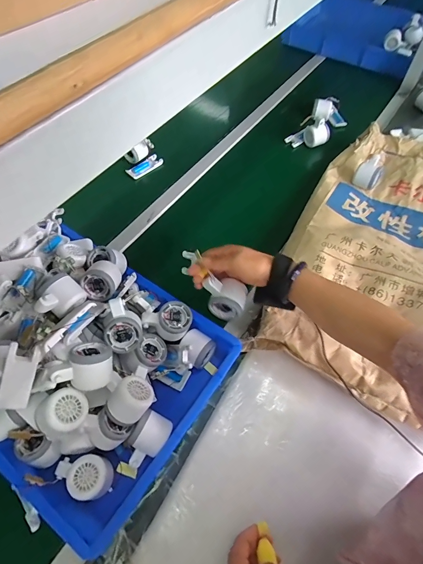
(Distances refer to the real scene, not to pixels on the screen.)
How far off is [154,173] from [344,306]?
0.69 meters

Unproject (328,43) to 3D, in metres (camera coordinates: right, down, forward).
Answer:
(0.417, -0.850, 1.149)

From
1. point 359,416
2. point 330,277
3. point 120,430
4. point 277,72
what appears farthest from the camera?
point 277,72

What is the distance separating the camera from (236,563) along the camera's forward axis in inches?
14.29

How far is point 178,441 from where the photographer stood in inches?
21.18

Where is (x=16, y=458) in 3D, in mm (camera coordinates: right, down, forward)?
(-290, 262, 480)

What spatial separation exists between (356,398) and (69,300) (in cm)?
50.1

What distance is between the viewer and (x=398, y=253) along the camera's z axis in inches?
25.47

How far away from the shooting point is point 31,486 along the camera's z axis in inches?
17.86

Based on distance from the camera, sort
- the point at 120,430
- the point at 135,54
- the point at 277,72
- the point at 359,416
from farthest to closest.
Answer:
1. the point at 277,72
2. the point at 359,416
3. the point at 120,430
4. the point at 135,54

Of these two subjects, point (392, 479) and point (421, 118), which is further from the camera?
point (421, 118)

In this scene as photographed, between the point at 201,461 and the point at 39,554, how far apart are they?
1.232ft

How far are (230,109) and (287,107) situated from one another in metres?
0.60

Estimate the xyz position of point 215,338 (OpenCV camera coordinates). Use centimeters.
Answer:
(0.6, 10.3, 58.9)

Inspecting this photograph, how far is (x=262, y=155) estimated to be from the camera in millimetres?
941

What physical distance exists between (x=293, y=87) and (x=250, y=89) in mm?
427

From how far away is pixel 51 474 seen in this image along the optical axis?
0.51m

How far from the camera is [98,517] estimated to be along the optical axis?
47.7 centimetres

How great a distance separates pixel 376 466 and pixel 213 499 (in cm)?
26.7

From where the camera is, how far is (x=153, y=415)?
519 millimetres

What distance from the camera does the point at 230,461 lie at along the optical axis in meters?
0.54

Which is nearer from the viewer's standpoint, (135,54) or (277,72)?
(135,54)

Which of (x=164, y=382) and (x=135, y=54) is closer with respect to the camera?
(x=135, y=54)
